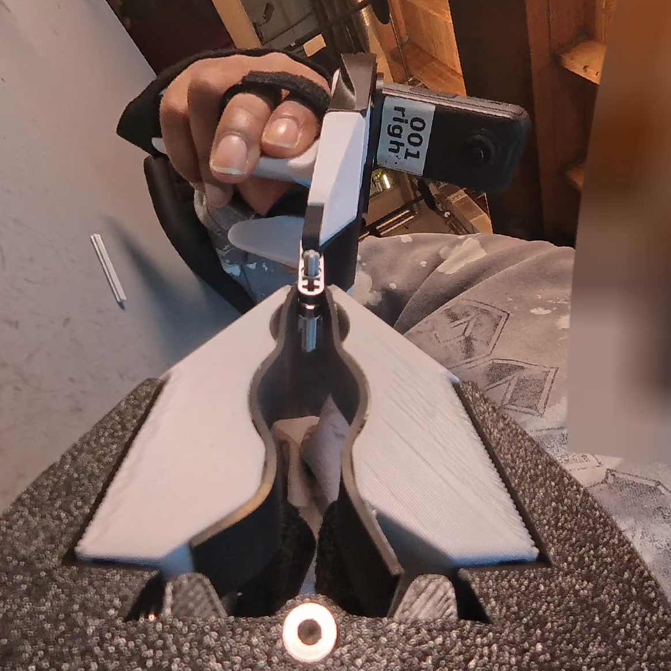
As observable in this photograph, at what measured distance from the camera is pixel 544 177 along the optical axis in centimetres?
495.6

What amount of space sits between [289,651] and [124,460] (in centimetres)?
4.2

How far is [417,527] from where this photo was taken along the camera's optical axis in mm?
68

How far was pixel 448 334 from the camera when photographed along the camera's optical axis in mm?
381

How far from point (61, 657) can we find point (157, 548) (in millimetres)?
15

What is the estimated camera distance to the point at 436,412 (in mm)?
89

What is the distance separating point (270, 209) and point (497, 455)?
189 millimetres

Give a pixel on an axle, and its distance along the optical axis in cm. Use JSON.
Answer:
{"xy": [308, 281], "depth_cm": 13.7}

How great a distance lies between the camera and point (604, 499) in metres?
0.264

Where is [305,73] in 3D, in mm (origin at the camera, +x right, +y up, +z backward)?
(-15, 132, -234)

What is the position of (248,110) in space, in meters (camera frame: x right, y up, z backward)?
(-0.035, 0.088, -0.181)

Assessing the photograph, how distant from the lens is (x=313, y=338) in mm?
136

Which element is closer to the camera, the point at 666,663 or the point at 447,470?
the point at 666,663

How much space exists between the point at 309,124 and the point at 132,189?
19.0 centimetres

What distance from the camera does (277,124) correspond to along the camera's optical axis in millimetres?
180

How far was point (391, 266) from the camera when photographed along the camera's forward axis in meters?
0.452
